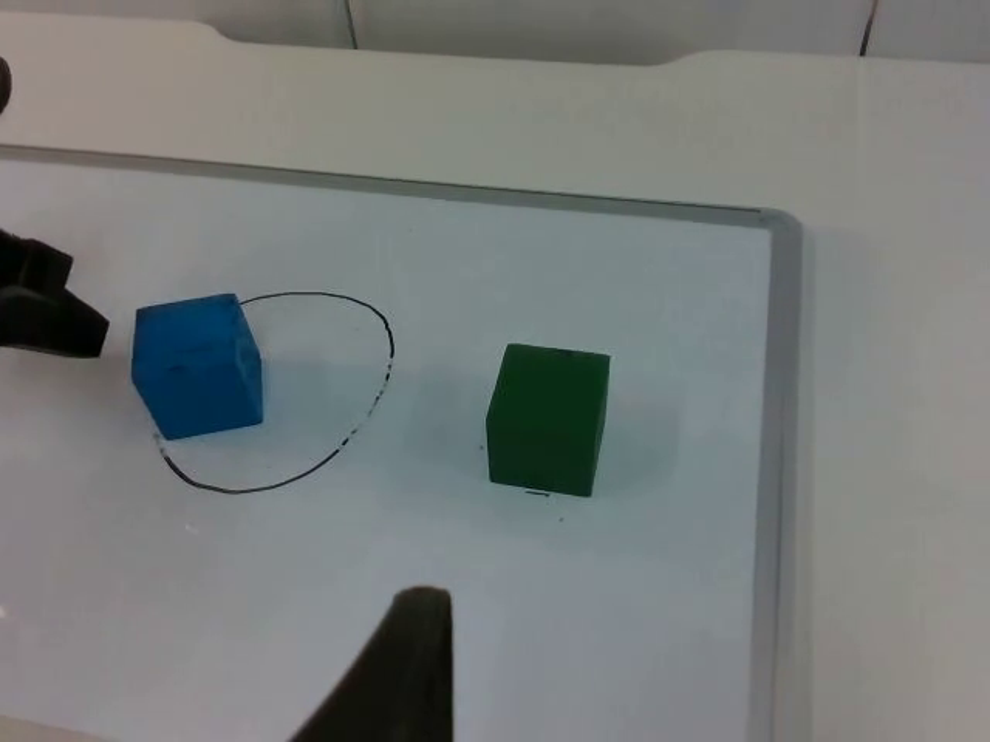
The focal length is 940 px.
- range to the circle: 51.4 centimeters.
- the green cube located at 549,419 z-depth: 40.8 centimeters.
- width of the blue cube located at 195,367: 6.4 centimeters.
- the green cube located at 549,419 grip opening: 5.2 centimeters.
